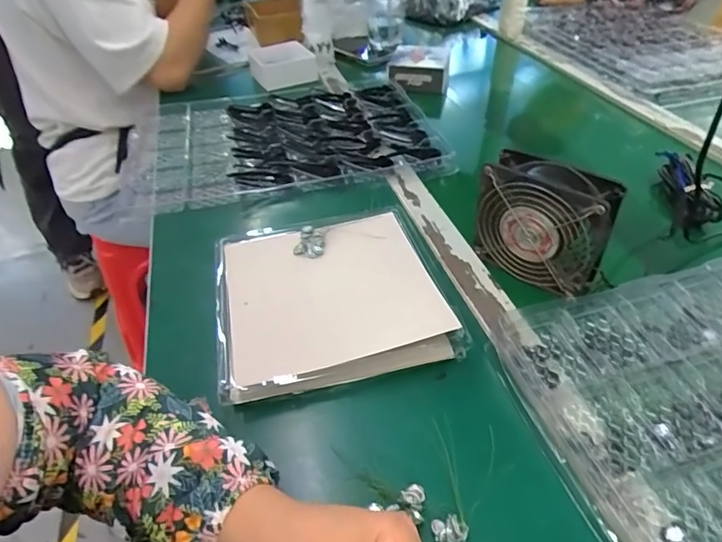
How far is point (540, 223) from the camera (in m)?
0.431
